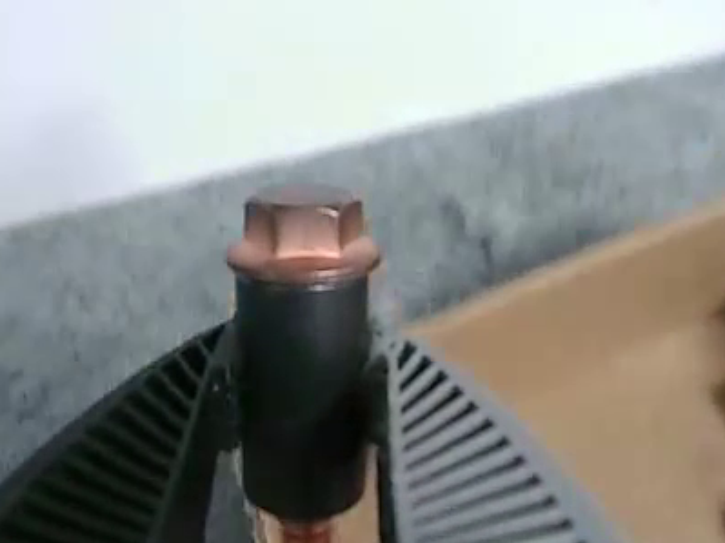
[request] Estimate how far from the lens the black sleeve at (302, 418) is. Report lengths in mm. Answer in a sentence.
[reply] The black sleeve at (302, 418) lies at roughly 117 mm from the camera.
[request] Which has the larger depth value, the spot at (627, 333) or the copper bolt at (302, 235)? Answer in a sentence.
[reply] Given the spot at (627, 333) and the copper bolt at (302, 235), the farther one from the lens is the spot at (627, 333).
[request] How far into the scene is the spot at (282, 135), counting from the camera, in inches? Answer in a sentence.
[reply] From the viewpoint of this photo, the spot at (282, 135) is 11.1 in away.
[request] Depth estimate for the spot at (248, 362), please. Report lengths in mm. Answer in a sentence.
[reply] The spot at (248, 362) has a depth from the camera of 117 mm.
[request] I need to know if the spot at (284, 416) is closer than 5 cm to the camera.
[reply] no
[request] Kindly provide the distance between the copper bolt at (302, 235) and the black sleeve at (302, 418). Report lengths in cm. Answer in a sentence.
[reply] The Euclidean distance from the copper bolt at (302, 235) to the black sleeve at (302, 418) measures 2.7 cm.
